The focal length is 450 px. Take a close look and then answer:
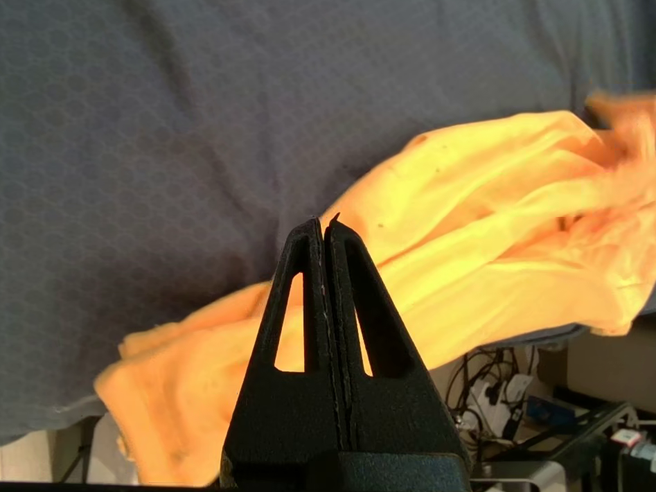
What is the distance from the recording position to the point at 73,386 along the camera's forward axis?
0.18 m

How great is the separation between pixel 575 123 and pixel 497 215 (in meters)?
0.13

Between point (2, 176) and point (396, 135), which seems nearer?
point (2, 176)

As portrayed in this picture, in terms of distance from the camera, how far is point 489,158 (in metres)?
0.31

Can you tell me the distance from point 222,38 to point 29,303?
13.1cm

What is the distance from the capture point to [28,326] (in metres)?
0.16

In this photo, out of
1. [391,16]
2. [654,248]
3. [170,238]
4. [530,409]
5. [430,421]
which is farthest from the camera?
[530,409]

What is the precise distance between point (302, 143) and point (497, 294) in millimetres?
196

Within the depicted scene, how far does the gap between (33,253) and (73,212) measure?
0.80 inches

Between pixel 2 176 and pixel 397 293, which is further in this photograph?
pixel 397 293

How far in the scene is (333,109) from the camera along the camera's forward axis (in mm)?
230

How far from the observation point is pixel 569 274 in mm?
377

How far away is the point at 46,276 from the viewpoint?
15.7cm

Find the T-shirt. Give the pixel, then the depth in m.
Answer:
(497, 258), 0.322 m

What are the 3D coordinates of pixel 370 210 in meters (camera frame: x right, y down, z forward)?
(0.021, -0.018, 0.229)

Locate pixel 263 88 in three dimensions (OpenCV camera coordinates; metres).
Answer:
(-0.029, -0.071, 0.202)

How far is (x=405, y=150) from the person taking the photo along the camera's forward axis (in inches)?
10.15

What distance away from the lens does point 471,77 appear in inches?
11.99
